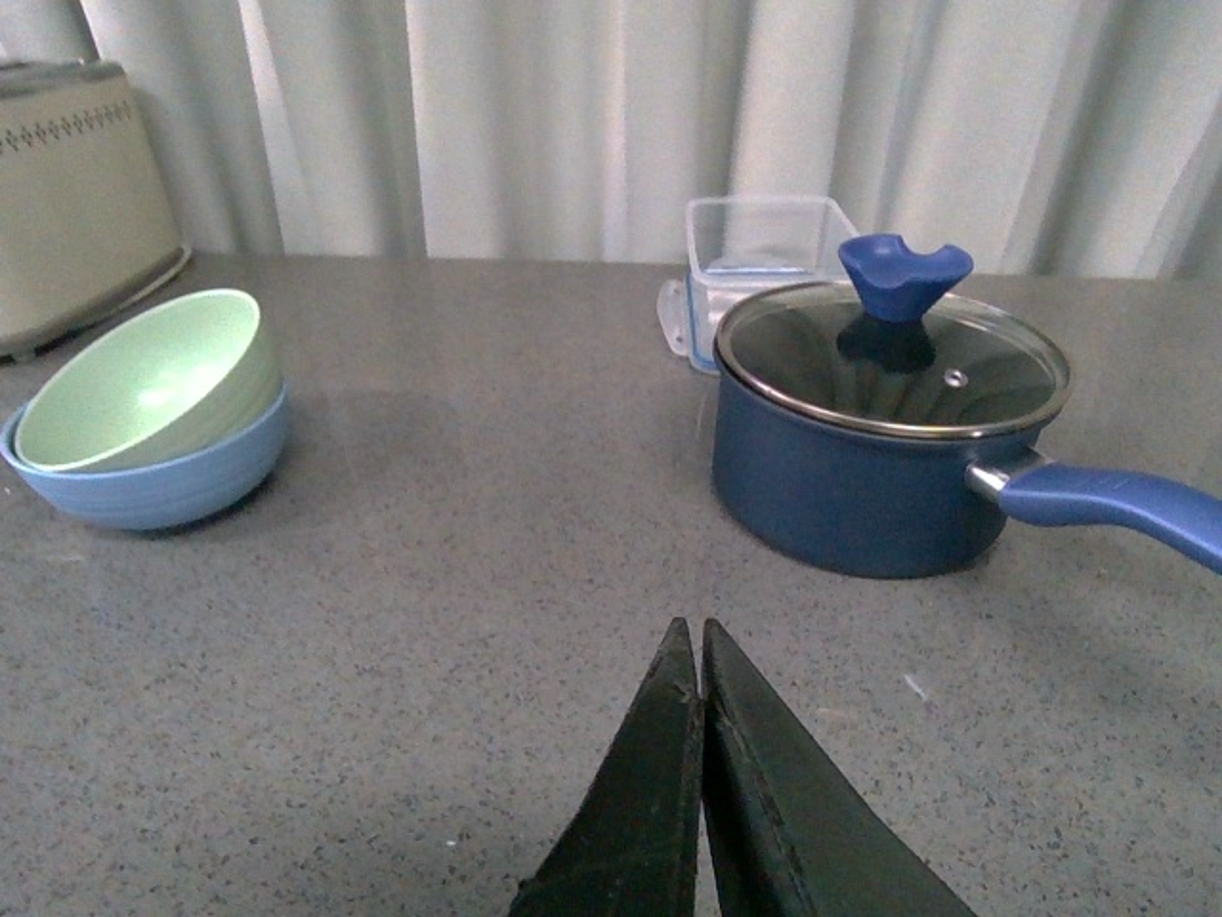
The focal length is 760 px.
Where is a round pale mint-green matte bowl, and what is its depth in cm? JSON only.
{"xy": [184, 373], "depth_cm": 45.1}
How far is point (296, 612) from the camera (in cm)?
34.9
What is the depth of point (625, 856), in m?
0.061
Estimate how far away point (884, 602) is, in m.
0.355
